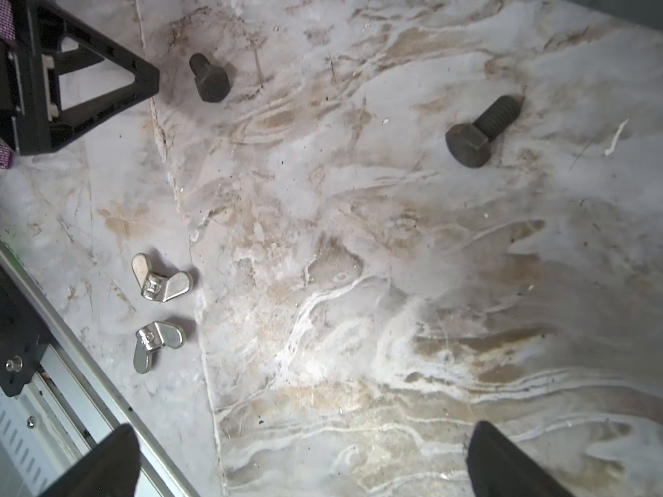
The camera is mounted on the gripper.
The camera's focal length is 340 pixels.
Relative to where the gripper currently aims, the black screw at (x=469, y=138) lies 7.9 cm right and 6.0 cm up.
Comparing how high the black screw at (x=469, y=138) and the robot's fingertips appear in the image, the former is higher.
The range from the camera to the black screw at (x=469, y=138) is 16.4 cm.
